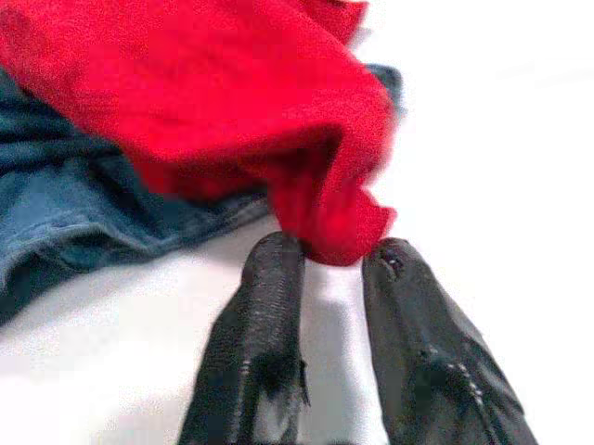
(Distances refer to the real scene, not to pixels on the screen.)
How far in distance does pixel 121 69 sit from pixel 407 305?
10.8 centimetres

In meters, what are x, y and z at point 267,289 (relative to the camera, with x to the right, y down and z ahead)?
(-0.006, 0.012, 0.069)

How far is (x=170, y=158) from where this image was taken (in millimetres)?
107

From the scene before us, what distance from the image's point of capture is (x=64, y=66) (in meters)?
0.113

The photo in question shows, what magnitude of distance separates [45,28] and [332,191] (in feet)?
0.351

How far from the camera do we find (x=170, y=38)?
11.7 cm

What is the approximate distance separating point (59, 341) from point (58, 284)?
0.110ft

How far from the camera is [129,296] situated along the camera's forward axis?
0.182 meters

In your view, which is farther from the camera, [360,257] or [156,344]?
[156,344]

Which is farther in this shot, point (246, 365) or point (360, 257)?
point (360, 257)

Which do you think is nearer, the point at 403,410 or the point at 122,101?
the point at 403,410

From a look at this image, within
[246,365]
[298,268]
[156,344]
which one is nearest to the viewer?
[246,365]

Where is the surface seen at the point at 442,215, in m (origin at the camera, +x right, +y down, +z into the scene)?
(0.071, -0.005, 0.183)

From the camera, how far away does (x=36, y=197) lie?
15.5 cm

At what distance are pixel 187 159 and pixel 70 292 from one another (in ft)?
0.426

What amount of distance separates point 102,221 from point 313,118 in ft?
0.376

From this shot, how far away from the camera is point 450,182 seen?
0.644ft

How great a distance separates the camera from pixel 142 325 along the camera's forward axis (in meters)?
0.172

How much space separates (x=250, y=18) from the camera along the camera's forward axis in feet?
0.370

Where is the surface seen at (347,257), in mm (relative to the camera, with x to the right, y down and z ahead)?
(12, 8, 95)

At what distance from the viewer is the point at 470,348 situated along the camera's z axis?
0.061 m

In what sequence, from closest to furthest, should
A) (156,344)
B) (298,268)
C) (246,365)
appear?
(246,365), (298,268), (156,344)
